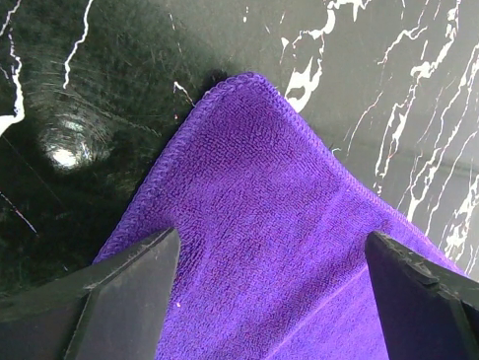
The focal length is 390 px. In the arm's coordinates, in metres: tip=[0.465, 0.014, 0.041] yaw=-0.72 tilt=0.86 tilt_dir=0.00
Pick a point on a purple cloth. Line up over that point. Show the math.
Purple cloth: at (272, 339)
Going straight down, the gripper lands at: (230, 221)
Offset right in the image: about 0.023 m
Offset up in the image: about -0.077 m
Image right, in the arm's axes = (cos(yaw), sin(yaw)) = (cos(-0.72), sin(-0.72)) = (0.752, -0.659)
Image up, in the arm's axes = (-sin(yaw), cos(yaw)) = (0.659, 0.752)
Move = offset right * image right + offset up * image up = 0.023 * (0.752, -0.659) + (-0.077) * (0.659, 0.752) = (-0.033, -0.073) m
New position = tip + move = (0.465, 0.014) + (-0.033, -0.073) = (0.432, -0.059) m
Length of the move = sqrt((-0.033)^2 + (-0.073)^2) = 0.080 m
Already lined up (within 0.02 m)? 0.080 >= 0.02, so no
